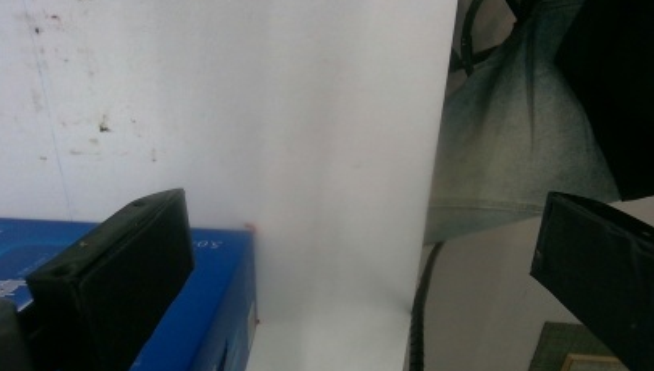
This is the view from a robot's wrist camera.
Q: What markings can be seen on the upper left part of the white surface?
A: It has small dark specks and smudges scattered over it.
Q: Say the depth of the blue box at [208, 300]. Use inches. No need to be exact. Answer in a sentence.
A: The camera is separated from the blue box at [208, 300] by 8 in.
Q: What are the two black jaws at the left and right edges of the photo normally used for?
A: gripping and holding objects
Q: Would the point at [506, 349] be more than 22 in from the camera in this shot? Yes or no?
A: yes
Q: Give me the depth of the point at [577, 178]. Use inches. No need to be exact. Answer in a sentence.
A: The range from the camera to the point at [577, 178] is 15 in.
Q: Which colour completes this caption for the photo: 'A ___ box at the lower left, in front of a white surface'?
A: blue
